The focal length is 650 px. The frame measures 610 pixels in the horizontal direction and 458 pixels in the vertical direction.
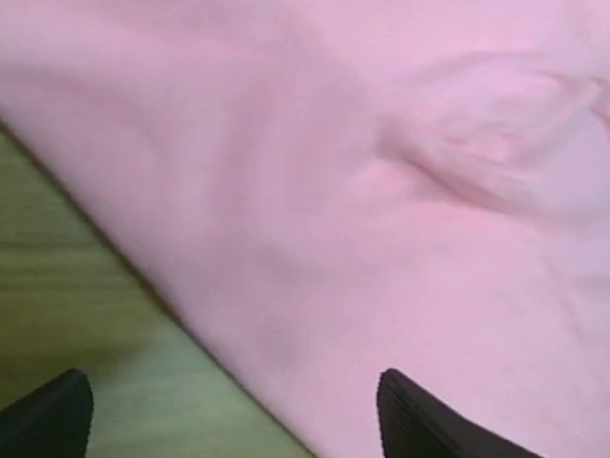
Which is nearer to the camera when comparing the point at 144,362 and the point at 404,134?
the point at 144,362

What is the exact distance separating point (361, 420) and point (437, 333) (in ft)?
0.13

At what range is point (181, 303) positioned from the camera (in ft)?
0.58

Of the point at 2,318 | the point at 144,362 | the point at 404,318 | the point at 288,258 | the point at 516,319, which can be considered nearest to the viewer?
the point at 2,318

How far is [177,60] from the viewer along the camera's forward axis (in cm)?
17.0

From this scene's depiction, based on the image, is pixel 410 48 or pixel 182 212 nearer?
pixel 182 212

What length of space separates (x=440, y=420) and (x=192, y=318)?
3.57 inches

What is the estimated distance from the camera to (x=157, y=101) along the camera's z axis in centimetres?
16.8

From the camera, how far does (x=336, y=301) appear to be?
0.20m

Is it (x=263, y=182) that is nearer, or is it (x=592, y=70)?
(x=263, y=182)

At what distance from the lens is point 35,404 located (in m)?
0.11

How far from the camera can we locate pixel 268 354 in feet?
0.64

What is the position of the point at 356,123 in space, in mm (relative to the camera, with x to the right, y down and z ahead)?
(15, -31, 201)

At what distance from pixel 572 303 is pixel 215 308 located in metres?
0.15

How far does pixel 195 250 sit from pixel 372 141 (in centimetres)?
6.6

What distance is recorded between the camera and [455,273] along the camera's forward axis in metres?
0.23

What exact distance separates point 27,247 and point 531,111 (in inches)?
6.72

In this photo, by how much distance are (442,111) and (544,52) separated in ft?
0.15

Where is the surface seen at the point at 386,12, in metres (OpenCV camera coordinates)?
(0.023, -0.063, 0.201)

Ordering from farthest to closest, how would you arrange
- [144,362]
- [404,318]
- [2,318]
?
[404,318] → [144,362] → [2,318]

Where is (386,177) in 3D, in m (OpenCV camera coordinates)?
(0.025, -0.016, 0.208)

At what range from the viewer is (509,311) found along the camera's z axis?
24.1 centimetres

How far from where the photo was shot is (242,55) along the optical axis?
0.18 m
